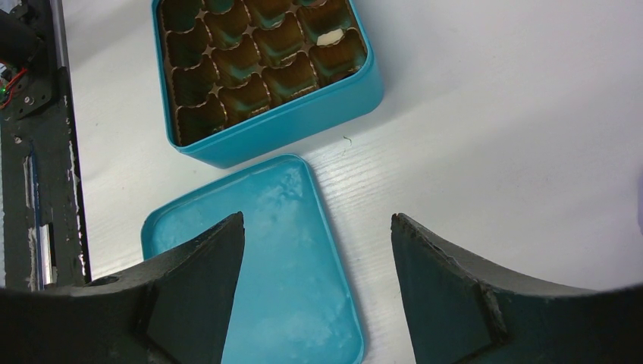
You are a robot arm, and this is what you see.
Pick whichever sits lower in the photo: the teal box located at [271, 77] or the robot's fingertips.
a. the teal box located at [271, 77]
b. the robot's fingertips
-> b
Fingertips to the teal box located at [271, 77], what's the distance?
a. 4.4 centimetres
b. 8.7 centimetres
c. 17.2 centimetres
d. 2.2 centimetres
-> c
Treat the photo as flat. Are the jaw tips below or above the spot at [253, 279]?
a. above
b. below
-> a
